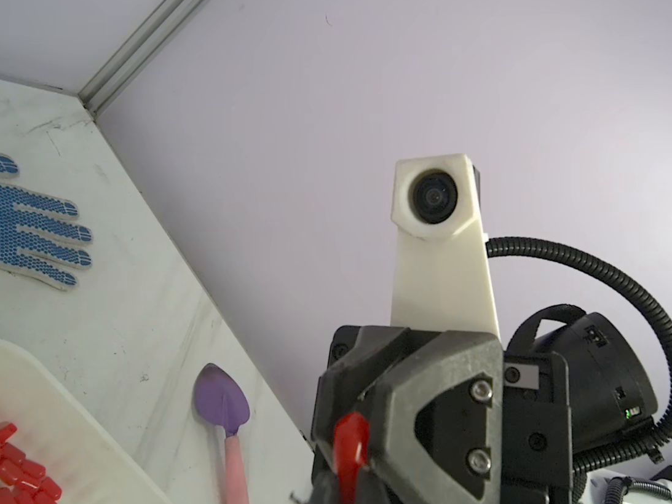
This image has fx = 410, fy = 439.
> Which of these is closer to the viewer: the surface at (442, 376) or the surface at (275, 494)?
The surface at (442, 376), I think.
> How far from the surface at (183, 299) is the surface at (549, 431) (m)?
roughly 0.563 m
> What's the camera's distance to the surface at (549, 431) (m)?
The surface at (549, 431) sits about 0.150 m away.
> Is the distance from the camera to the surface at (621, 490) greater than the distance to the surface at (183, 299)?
No
